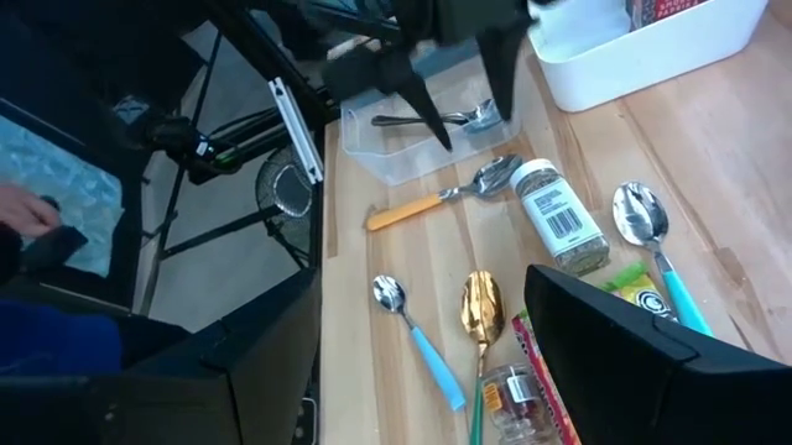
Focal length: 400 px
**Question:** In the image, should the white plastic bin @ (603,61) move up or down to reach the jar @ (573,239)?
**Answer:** Down

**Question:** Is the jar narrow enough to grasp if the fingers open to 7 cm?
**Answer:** Yes

